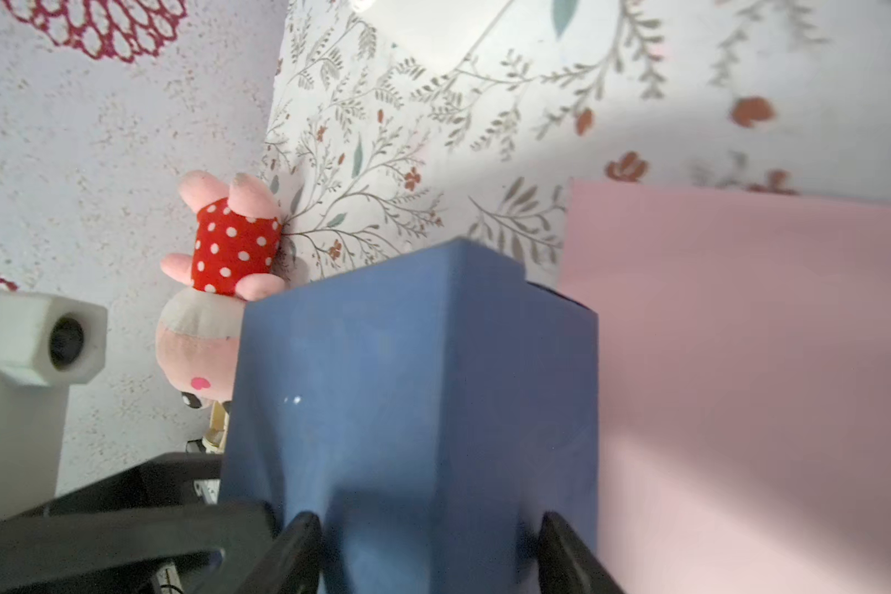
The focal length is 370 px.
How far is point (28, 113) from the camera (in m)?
0.345
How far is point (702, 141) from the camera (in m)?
0.132
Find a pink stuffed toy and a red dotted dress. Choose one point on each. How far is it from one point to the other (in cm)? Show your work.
Pink stuffed toy: pixel (227, 277), depth ~ 31.8 cm
Red dotted dress: pixel (238, 243), depth ~ 31.7 cm
Offset in the image plane ~ 2.9 cm
Depth offset = 31.8 - 31.7 = 0.1 cm
Total distance = sqrt(offset in the image plane**2 + depth offset**2) = sqrt(2.9**2 + 0.1**2) = 2.9 cm
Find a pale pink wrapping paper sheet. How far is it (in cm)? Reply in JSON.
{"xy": [780, 309], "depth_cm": 11.4}
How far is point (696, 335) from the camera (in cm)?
12.8
